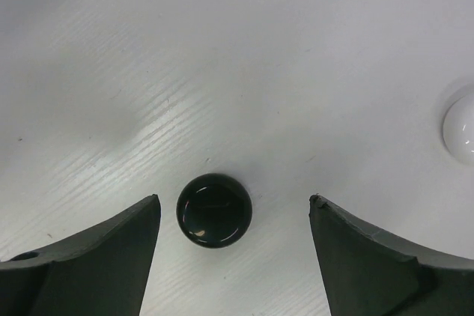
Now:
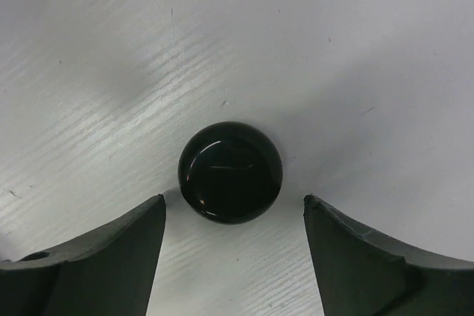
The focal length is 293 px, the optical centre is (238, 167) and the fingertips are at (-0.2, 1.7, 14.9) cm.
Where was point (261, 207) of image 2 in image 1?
[239, 234]
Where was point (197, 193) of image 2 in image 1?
[190, 227]
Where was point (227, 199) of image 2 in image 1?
[212, 229]
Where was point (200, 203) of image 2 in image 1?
[192, 234]
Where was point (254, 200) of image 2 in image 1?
[232, 228]
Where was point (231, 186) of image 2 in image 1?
[215, 219]
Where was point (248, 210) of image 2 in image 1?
[230, 236]
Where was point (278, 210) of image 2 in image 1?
[253, 236]
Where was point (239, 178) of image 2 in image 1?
[220, 213]
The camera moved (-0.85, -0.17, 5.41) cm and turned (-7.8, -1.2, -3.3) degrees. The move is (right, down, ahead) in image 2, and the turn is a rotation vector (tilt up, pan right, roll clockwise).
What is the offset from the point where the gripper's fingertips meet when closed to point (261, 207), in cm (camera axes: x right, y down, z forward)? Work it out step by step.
Same point in image 1: (239, 234)
Lens distortion: small
With the camera's turn undone = (239, 234) rotated by (7.8, 1.2, 3.3) degrees = (242, 193)
Disparity in x = 242 − 261 = -19 px
Pixels from centre = 242 − 238 = 4 px
Depth = (focal length × move right − pixels from centre × move ahead) / disparity = (293 × (-0.85) − 4 × 5.41) / (-19) = (-249.05 − 21.64) / (-19) = -270.69 / (-19) = 14.2 cm
Right of the camera = (x − centre x) × depth / focal length = (261 − 238) × 14.2 / 293 = 1.1 cm
Down from the camera = (y − centre y) × depth / focal length = (207 − 167) × 14.2 / 293 = 1.9 cm
From the fingertips = (right, down, depth) − fingertips = (1.1, 1.9, 14.2) − (-0.2, 1.7, 14.9) = (1.3, 0.2, -0.7) cm
Between the fingers? yes
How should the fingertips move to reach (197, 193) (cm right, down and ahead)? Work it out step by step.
Same point in image 1: (190, 227)
Lens distortion: small
With the camera's turn undone = (190, 227) rotated by (7.8, 1.2, 3.3) degrees = (195, 184)
Disparity in y = 184 − 193 = -9 px, too small to triangulate
Depth ≈ 13.5 cm
Right of the camera = (x − centre x) × depth / focal length = (197 − 238) × 13.5 / 293 = -1.9 cm
Down from the camera = (y − centre y) × depth / focal length = (193 − 167) × 13.5 / 293 = 1.2 cm
From the fingertips = (right, down, depth) − fingertips = (-1.9, 1.2, 13.5) − (-0.2, 1.7, 14.9) = (-1.7, -0.5, -1.4) cm
Between the fingers? maybe
